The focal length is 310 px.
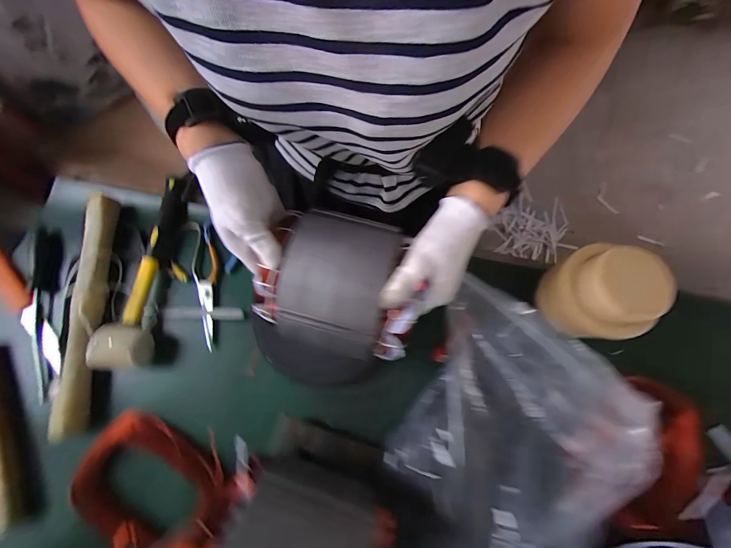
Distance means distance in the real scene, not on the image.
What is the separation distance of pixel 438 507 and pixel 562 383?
0.598 feet

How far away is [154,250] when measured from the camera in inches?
17.65

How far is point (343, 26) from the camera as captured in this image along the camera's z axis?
0.174 metres

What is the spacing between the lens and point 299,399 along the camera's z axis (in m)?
0.400

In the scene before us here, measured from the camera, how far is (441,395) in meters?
0.369

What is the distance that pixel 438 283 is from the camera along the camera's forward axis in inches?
11.27

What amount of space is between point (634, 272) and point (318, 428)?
407 millimetres

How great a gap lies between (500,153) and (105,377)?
544 millimetres

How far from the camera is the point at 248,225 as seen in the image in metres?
0.277

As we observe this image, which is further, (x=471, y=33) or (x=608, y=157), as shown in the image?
(x=608, y=157)

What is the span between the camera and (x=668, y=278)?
1.117 feet

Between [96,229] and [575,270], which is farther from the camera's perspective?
[96,229]

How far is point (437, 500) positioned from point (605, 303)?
0.275m

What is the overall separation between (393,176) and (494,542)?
1.324ft

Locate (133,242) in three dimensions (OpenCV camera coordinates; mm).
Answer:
(-361, -50, 481)

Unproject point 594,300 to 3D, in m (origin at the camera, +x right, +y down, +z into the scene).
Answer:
(0.259, 0.030, 0.350)

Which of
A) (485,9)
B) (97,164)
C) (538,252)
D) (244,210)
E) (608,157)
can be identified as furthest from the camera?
(608,157)

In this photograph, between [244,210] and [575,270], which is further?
[575,270]

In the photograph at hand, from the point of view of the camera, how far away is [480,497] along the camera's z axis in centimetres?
30.1

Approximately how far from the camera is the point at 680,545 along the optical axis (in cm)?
31.9

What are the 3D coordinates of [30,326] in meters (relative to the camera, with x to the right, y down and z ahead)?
(-0.469, 0.074, 0.433)

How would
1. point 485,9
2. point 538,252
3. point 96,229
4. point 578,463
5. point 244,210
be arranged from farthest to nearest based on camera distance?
1. point 538,252
2. point 96,229
3. point 578,463
4. point 244,210
5. point 485,9

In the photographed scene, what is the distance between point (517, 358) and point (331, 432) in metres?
0.241
